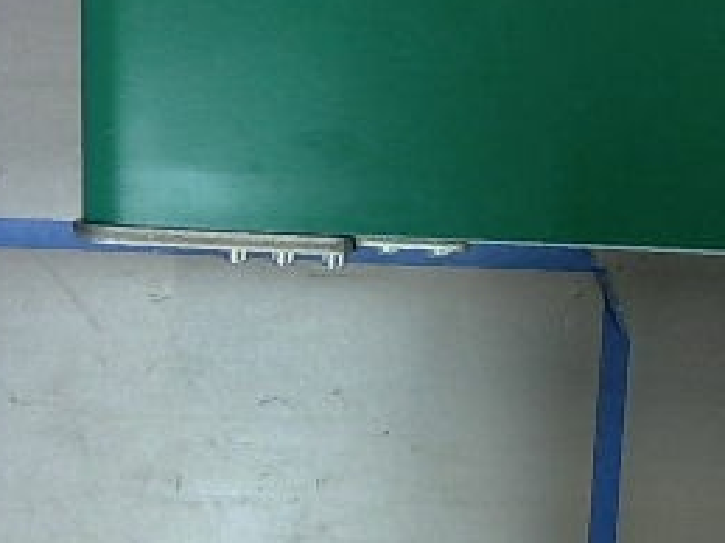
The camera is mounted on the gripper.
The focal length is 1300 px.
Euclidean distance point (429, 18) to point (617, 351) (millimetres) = 141
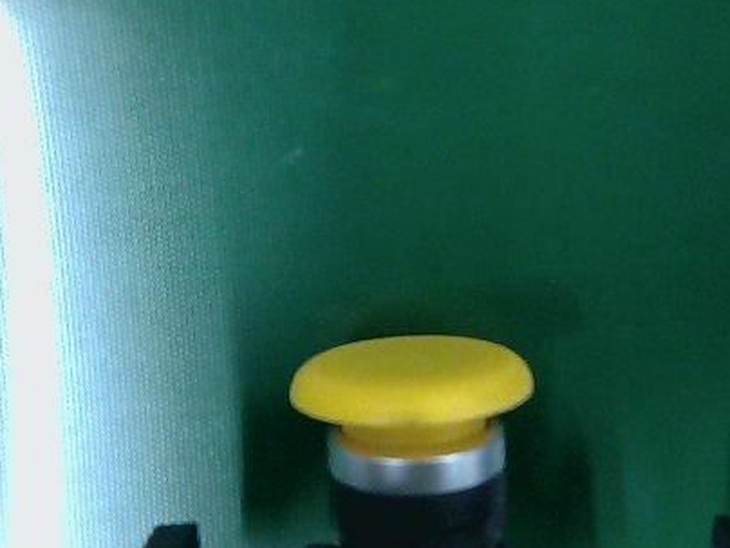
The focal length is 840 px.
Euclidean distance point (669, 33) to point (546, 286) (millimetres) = 49
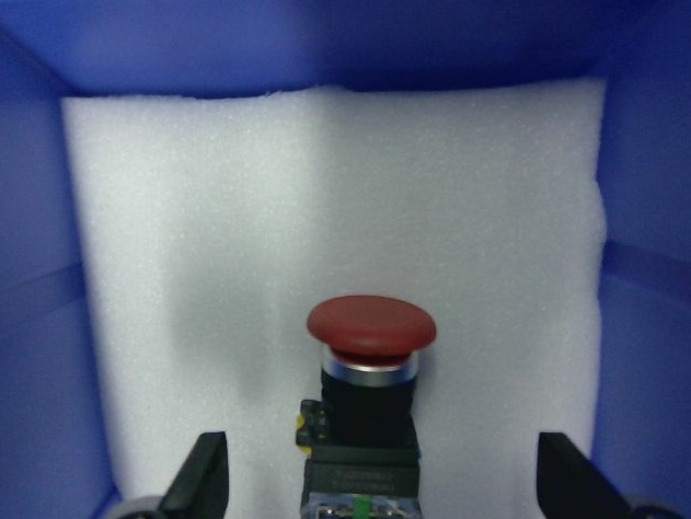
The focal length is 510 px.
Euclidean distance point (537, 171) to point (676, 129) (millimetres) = 41
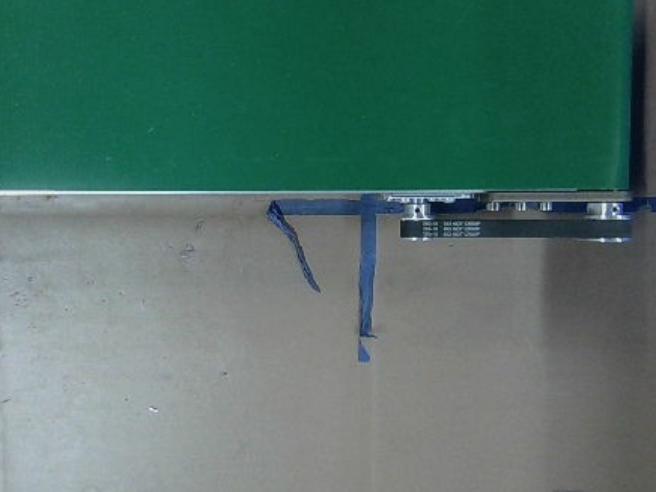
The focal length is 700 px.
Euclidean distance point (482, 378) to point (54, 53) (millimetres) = 327
